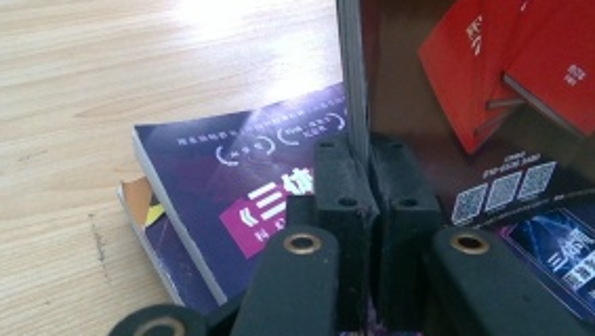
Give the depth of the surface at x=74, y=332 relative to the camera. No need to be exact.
Close to 18 cm.

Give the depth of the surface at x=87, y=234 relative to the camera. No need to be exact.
Close to 22 cm.

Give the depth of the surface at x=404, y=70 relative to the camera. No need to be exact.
Close to 11 cm.

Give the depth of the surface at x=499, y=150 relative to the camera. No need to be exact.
Close to 16 cm.

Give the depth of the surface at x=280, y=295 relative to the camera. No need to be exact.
Close to 6 cm.

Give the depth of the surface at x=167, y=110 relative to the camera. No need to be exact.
Close to 29 cm.

